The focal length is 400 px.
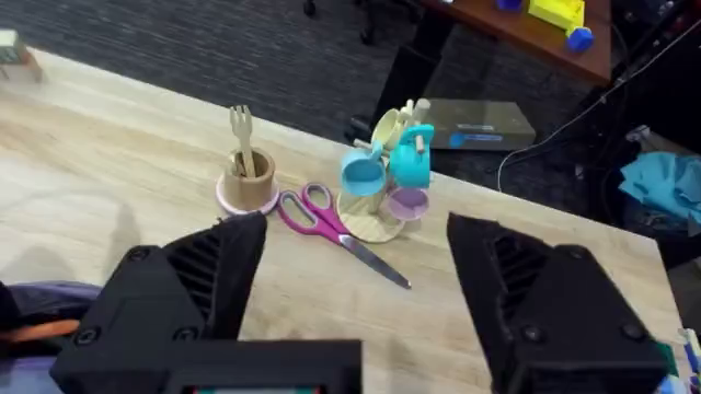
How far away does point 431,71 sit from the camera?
1364 millimetres

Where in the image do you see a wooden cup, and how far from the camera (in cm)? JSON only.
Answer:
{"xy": [245, 180], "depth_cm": 46.0}

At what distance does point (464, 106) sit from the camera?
6.011 feet

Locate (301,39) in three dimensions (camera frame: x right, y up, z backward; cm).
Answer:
(-27.3, 76.8, -203.6)

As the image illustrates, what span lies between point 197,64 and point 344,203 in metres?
1.517

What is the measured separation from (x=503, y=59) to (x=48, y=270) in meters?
2.379

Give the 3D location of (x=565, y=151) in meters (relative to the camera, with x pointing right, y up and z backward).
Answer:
(1.031, 0.194, -1.967)

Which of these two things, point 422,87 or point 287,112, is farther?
point 287,112

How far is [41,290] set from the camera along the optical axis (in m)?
0.334

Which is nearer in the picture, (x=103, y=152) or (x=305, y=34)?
(x=103, y=152)

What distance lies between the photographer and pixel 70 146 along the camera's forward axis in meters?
0.512

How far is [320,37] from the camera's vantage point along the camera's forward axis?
6.815 feet

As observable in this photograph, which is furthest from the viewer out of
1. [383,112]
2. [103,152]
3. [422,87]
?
[383,112]

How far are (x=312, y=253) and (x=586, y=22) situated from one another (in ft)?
3.982

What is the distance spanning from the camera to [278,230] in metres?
0.512

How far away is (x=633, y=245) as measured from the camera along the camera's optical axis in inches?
25.03

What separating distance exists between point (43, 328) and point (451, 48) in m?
2.283

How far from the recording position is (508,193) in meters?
1.733
